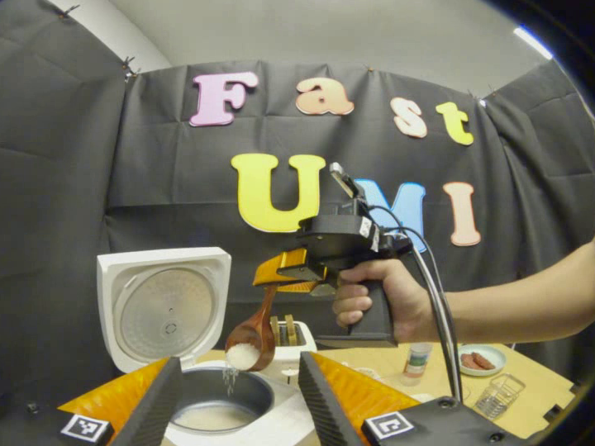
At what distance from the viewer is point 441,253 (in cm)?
100.6

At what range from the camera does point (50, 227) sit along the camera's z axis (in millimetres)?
554

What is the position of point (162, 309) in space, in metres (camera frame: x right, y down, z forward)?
(-0.226, 0.168, 0.383)

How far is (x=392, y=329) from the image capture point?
24.5cm

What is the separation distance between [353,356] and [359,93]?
4.020ft

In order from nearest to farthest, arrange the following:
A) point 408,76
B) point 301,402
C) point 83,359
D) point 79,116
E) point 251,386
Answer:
point 301,402 < point 251,386 < point 83,359 < point 79,116 < point 408,76

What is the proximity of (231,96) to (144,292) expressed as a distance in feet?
3.306

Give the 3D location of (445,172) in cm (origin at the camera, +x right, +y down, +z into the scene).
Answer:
(70.8, -27.6, 107.6)

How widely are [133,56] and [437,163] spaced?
1656 millimetres

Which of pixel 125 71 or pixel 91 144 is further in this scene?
pixel 125 71

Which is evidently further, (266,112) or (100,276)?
(266,112)

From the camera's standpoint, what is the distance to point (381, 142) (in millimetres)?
1054

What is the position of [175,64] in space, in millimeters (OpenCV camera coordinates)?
(-1161, -2024, 2152)

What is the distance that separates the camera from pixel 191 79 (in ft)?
3.237

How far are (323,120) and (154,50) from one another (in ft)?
7.088

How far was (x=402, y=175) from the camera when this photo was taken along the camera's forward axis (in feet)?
3.419

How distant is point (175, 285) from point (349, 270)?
29.2cm

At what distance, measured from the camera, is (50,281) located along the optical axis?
1.712 ft

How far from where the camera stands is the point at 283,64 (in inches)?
41.74

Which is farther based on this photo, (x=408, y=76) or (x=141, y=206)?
(x=408, y=76)

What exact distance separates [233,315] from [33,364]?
29.54 inches

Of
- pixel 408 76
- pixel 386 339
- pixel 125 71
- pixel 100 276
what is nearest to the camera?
pixel 386 339

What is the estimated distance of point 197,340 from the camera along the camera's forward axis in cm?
45.9
